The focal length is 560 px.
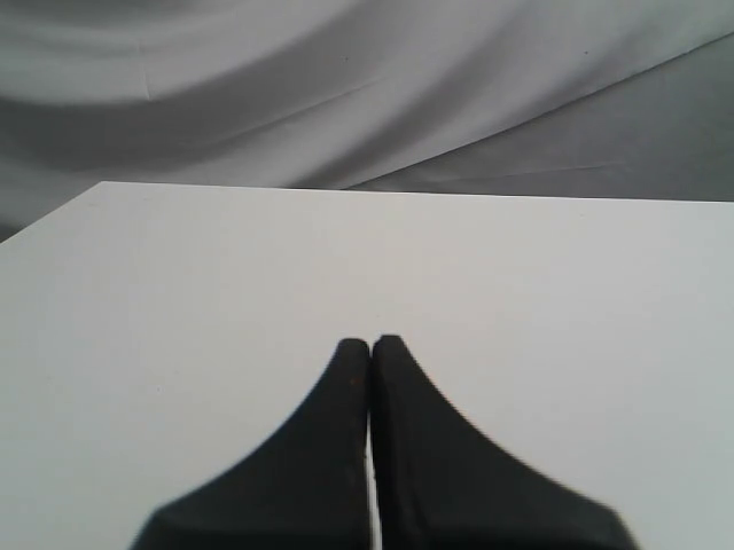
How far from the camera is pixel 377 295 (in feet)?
1.696

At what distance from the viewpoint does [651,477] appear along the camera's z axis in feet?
1.090

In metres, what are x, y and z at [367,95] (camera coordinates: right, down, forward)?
(0.006, -0.312, 1.144)

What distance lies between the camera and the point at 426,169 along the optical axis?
122.7cm

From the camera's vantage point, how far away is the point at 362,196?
71.4 cm

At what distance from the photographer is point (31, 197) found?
132.2 centimetres

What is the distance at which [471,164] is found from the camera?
1.210m

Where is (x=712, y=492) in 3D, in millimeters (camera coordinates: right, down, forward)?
(196, 137, 321)

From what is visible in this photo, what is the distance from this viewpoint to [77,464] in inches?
14.55

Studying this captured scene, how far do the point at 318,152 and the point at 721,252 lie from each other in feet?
2.715

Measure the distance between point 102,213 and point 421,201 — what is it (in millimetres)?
398

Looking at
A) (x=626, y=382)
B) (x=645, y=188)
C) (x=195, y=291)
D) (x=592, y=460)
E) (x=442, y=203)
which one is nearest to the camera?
(x=592, y=460)

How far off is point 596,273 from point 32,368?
491 millimetres

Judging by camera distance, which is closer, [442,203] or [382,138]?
[442,203]

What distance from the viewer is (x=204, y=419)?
15.60 inches

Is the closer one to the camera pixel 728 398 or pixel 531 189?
pixel 728 398

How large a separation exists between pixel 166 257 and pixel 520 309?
14.46 inches

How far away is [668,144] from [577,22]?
316mm

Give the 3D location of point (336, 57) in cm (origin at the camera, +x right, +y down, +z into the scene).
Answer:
(-5.5, -37.5, 110.6)

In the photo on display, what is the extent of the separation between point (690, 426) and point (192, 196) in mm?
604

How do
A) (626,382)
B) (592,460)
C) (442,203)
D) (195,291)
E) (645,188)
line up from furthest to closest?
(645,188), (442,203), (195,291), (626,382), (592,460)

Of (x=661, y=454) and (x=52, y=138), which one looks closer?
(x=661, y=454)

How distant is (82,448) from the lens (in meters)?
0.381
